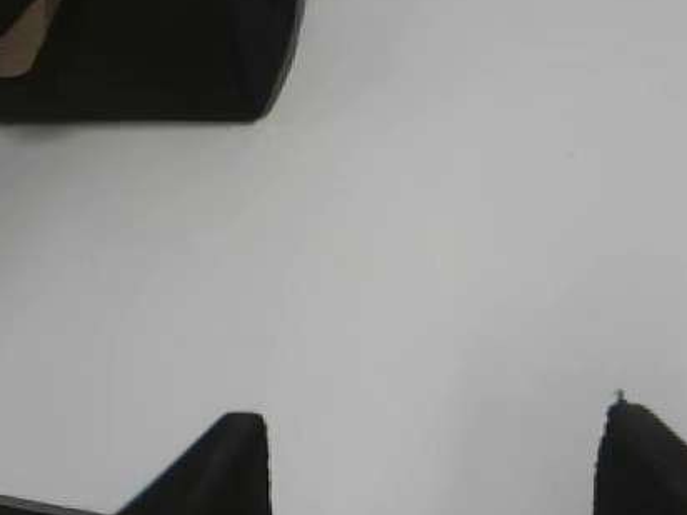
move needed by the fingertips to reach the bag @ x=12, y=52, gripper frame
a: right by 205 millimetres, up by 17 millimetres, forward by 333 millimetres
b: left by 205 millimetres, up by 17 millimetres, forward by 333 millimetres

b

